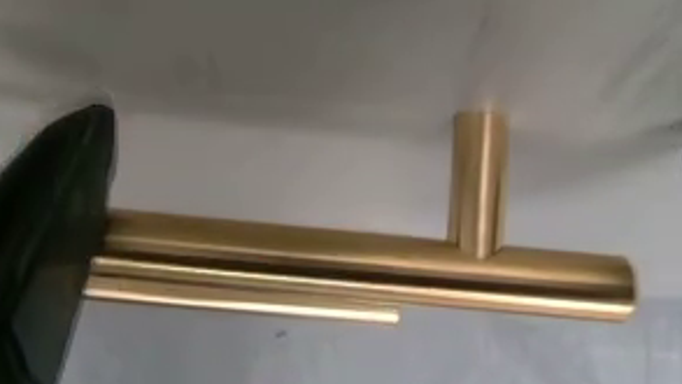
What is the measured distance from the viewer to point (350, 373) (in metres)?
0.516

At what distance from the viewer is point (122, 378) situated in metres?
0.509

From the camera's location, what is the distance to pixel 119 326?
0.515 m

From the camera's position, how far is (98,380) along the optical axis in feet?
1.669

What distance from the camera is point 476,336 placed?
52.4 cm

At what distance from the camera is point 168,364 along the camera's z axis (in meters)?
0.512

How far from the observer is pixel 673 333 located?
533 mm

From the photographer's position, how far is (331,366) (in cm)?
51.6
